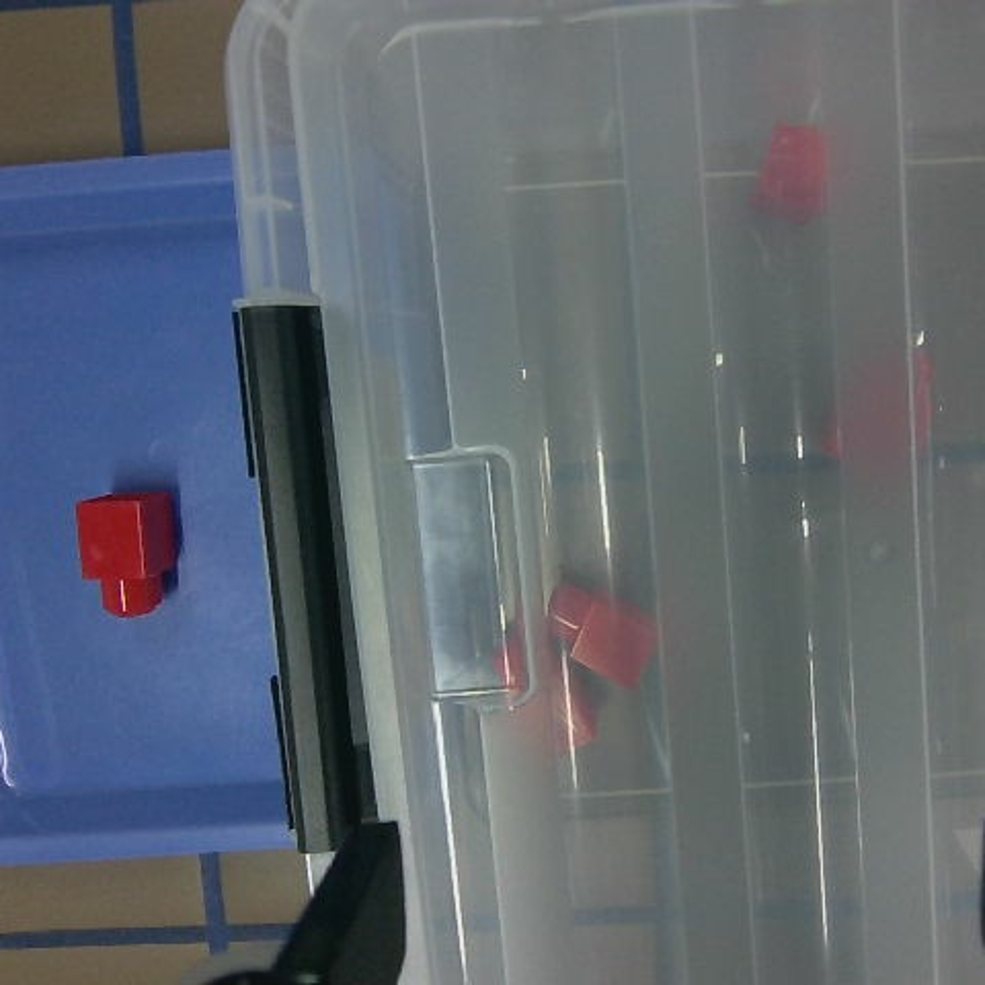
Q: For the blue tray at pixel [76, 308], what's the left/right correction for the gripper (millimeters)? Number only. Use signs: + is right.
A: -274
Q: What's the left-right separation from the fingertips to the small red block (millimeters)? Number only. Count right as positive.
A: -243
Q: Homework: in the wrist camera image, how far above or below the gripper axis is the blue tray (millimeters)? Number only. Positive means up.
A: 114
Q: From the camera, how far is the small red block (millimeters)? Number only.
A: 445
